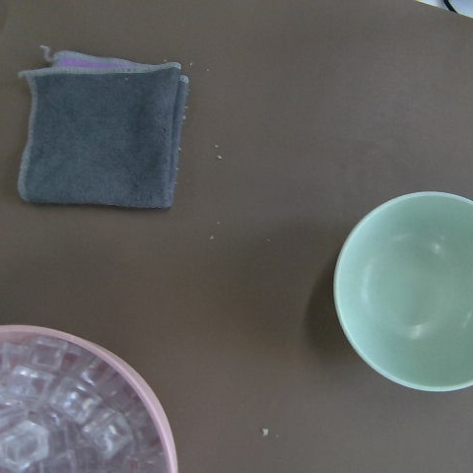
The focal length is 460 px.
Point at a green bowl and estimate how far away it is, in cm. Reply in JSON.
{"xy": [433, 280], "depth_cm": 35.6}
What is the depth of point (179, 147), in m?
0.383
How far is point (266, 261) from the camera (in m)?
0.368
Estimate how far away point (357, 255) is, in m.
0.330
